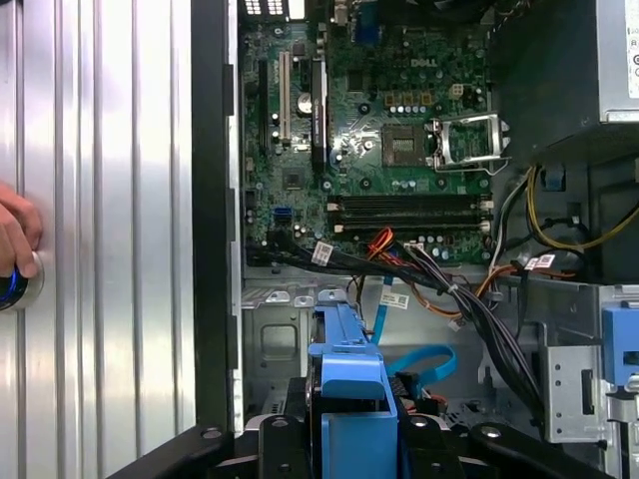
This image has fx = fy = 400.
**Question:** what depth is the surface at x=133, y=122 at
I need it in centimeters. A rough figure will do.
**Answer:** The surface at x=133, y=122 sits about 41 cm away.

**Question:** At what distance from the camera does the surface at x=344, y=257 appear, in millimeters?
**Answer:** The depth is 317 mm.

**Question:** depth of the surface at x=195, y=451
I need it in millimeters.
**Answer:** It's roughly 97 mm from the lens.

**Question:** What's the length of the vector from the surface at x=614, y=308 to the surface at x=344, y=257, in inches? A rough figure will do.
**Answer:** Estimated: 7 in.

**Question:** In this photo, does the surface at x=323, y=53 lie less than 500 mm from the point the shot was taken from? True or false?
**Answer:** true

